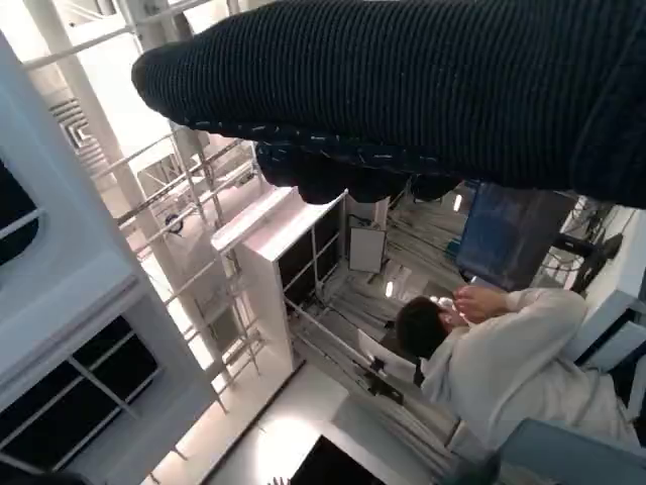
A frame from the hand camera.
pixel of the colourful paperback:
Colourful paperback not found.
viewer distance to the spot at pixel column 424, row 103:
6 cm.
